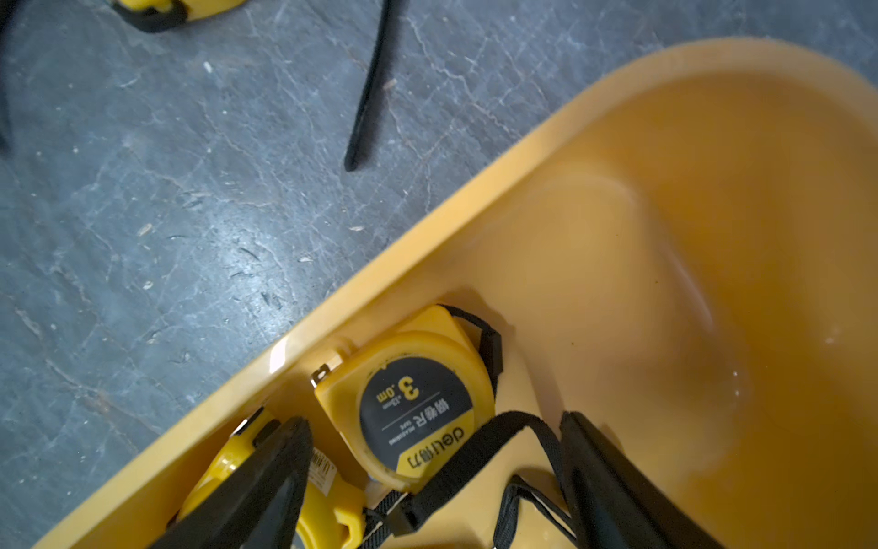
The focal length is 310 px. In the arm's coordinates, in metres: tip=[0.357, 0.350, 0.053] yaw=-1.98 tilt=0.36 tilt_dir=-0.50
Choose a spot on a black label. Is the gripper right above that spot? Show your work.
Black label: pixel (414, 404)
Where the gripper would land: (433, 425)
Error right in the picture ≈ -0.006 m
Error up in the picture ≈ 0.007 m
Picture right, in the arm's axes = (cos(yaw), sin(yaw)) = (cos(-1.98), sin(-1.98)) = (-0.398, -0.917)
Picture up, in the arm's axes = (-sin(yaw), cos(yaw)) = (0.917, -0.398)
Move = error right · picture right + error up · picture up = -0.006 · (-0.398, -0.917) + 0.007 · (0.917, -0.398) = (0.009, 0.003) m
Goal = tip + move = (0.357, 0.350) + (0.009, 0.003) = (0.366, 0.353) m
Length of the move = √(0.009² + 0.003²) = 0.009 m
Lined up (within 0.02 m)? 0.009 < 0.02, so yes
